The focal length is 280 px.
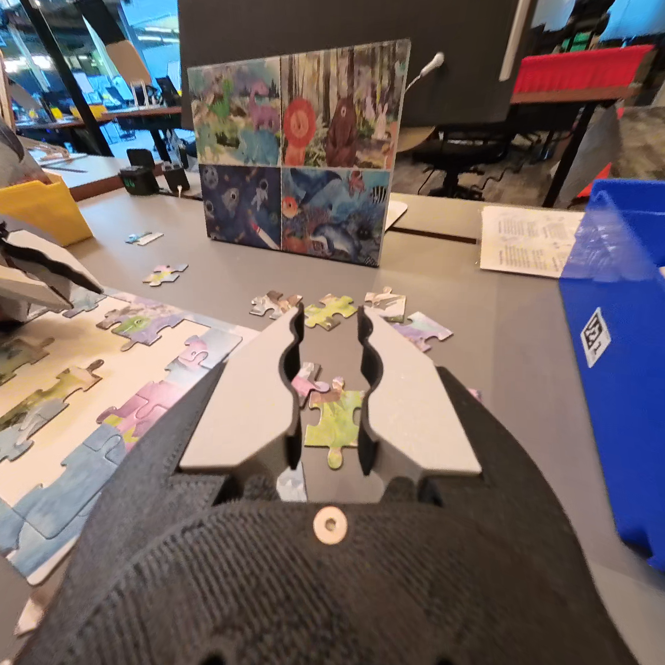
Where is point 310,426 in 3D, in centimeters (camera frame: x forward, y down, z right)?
(21.0, 7.1, -1.6)

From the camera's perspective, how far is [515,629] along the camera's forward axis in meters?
0.039

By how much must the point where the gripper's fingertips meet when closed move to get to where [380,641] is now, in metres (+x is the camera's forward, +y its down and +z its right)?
(-0.115, 0.057, 0.006)

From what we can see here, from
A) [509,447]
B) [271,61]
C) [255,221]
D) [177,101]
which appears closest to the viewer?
[509,447]

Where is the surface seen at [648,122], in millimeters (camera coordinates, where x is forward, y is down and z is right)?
(4009, -3013, 4541)

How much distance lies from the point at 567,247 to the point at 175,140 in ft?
11.950

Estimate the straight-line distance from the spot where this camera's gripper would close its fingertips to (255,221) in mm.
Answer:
333

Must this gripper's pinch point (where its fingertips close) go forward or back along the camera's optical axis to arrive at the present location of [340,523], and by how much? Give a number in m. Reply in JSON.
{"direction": "back", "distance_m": 0.101}

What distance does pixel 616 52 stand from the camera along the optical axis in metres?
0.986

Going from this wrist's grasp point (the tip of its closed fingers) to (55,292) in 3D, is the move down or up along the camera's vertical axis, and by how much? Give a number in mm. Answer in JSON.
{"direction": "up", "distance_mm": 21}

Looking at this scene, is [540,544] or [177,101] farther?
[177,101]

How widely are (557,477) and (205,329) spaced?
1.048ft

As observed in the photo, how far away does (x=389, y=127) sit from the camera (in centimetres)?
30.4

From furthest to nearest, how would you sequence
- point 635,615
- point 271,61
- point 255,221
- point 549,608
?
1. point 255,221
2. point 271,61
3. point 635,615
4. point 549,608

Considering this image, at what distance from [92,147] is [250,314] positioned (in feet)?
15.215

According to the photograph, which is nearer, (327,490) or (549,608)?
(549,608)

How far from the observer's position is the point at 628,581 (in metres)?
0.138

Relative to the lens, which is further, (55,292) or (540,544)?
(55,292)

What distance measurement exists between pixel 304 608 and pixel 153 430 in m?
0.053

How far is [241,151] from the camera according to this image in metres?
0.390

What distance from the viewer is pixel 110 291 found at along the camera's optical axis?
373mm

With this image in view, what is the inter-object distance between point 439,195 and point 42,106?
4.633 m

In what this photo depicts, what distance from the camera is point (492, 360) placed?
244mm

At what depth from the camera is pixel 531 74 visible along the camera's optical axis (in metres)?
1.130

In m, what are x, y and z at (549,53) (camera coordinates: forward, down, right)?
(1.409, -1.410, 1.096)

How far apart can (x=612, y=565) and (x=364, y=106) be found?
1.368ft

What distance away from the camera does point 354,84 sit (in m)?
0.303
